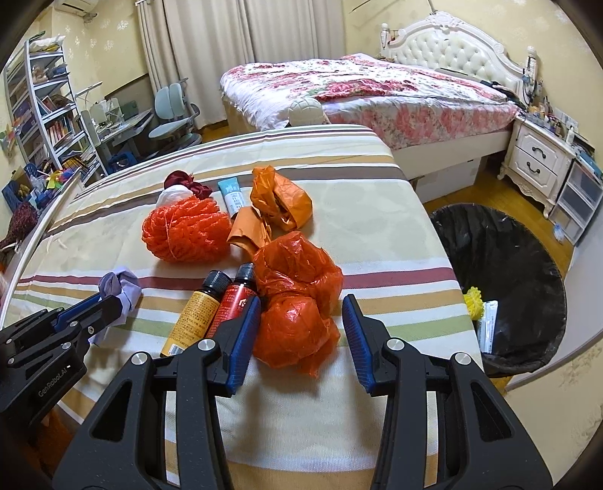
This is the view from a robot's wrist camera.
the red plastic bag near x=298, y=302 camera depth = 115 mm.
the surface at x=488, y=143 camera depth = 990 mm.
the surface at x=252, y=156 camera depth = 314 mm.
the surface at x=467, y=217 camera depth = 301 mm.
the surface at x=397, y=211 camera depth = 204 mm.
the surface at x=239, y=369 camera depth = 74 mm.
